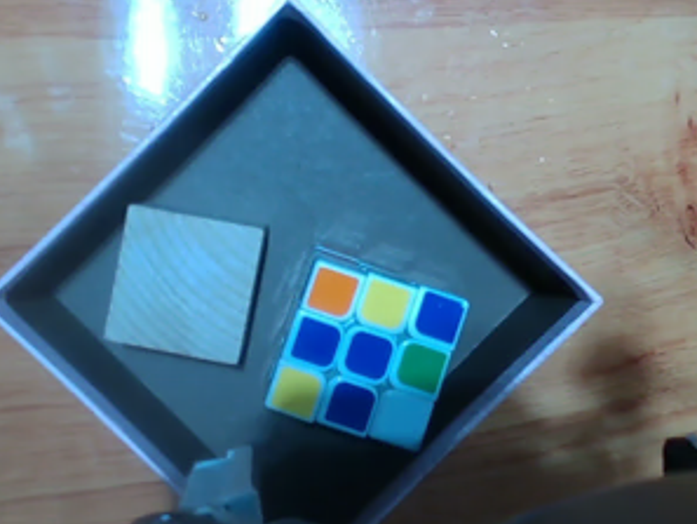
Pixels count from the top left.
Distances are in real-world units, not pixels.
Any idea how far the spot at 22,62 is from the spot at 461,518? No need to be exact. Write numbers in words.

twenty-five centimetres

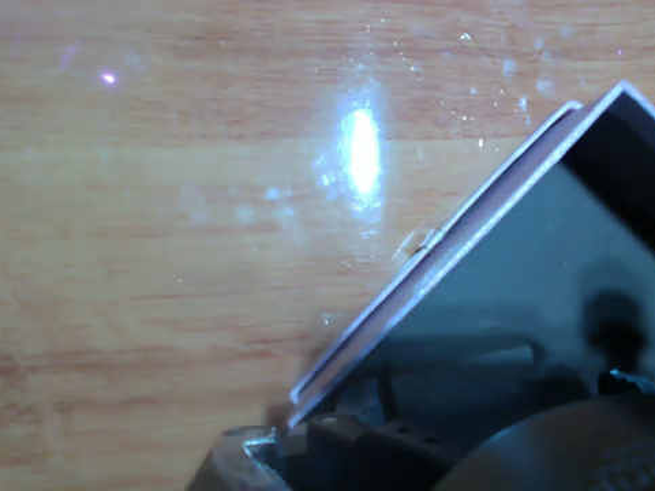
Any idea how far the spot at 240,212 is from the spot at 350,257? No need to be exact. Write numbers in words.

five centimetres

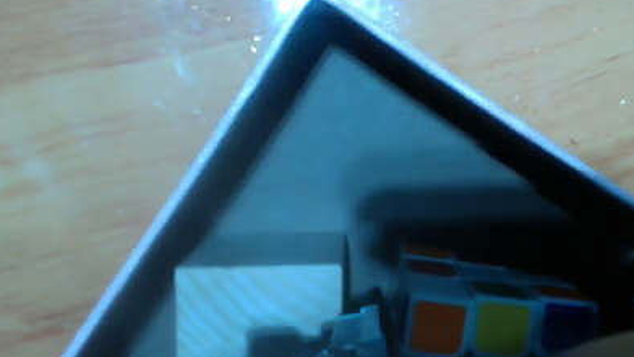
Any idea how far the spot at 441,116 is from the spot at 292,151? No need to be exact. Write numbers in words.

six centimetres

